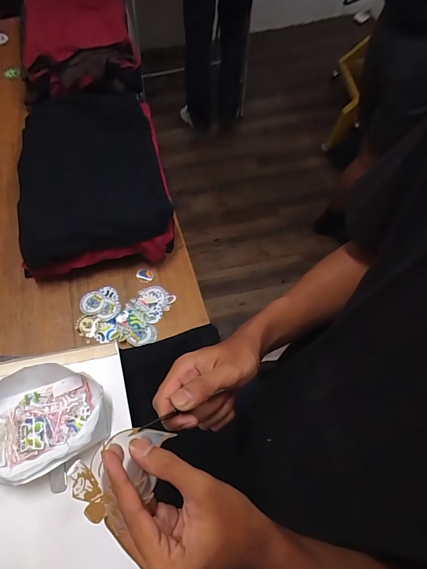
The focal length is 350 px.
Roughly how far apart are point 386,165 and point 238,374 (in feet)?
0.86

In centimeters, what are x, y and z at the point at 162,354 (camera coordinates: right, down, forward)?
(-10.6, 14.8, 70.5)

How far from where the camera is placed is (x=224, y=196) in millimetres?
2050

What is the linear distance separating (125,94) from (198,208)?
2.789 ft

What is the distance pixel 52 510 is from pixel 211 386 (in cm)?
34.6

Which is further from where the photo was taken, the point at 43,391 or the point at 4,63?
the point at 4,63

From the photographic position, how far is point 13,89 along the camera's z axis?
115.6 cm

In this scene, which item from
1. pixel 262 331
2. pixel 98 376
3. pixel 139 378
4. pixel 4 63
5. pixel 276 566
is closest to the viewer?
pixel 276 566

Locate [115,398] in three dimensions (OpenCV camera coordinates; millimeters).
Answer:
(-156, 182, 519)

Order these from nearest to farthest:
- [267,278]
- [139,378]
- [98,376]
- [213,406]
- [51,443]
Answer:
[213,406] → [51,443] → [98,376] → [139,378] → [267,278]

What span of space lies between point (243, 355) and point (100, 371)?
306 millimetres

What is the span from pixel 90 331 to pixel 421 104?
51.04 inches

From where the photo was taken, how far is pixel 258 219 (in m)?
1.99

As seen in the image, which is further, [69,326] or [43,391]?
[69,326]

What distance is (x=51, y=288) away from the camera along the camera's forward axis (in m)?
0.80

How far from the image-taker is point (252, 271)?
1850 millimetres

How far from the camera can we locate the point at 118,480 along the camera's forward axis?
0.734 ft

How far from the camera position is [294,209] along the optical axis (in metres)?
2.04

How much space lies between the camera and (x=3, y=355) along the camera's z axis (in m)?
0.70

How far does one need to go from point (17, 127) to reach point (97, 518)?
47.65 inches

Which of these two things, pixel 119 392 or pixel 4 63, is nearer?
pixel 119 392

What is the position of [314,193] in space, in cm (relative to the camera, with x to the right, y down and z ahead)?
(53.8, -47.8, 219.9)

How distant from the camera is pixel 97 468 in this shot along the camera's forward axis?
0.23 m
